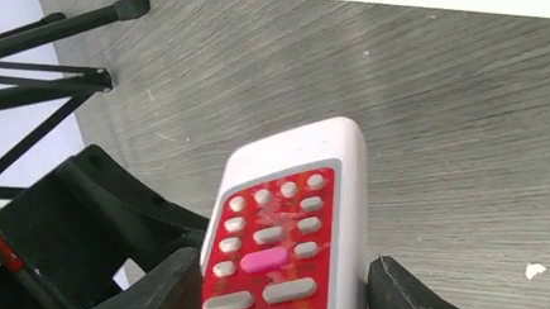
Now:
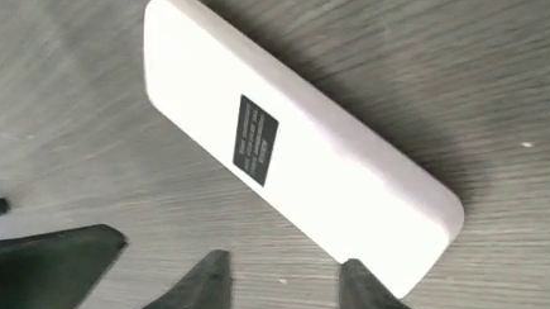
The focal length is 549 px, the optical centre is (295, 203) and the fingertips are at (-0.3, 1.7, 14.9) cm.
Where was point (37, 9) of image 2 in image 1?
[240, 33]
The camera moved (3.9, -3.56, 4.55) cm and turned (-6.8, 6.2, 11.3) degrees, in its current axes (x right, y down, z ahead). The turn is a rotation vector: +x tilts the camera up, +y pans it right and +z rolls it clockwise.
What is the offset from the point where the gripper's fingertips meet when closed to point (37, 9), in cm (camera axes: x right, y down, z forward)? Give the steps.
Same point in image 1: (240, 33)
Lens distortion: small
With the camera's turn undone = (240, 33) rotated by (6.8, -6.2, -11.3) degrees = (134, -24)
Disparity in x = 134 - 37 = 97 px
Pixels from centre = 134 - 295 = -161 px
Depth = (focal length × move right - pixels from centre × move ahead) / disparity = (549 × 3.9 - (-161) × 4.55) / 97 = (2141.1 - (-732.55)) / 97 = 2873.65 / 97 = 29.6 cm
Right of the camera ≈ -14.1 cm
Down from the camera ≈ -10.5 cm
Offset = (right, down, depth) - fingertips = (-14.1, -10.5, 29.6) - (-0.3, 1.7, 14.9) = (-13.8, -12.2, 14.7) cm
Is that point where the fingertips would close? no
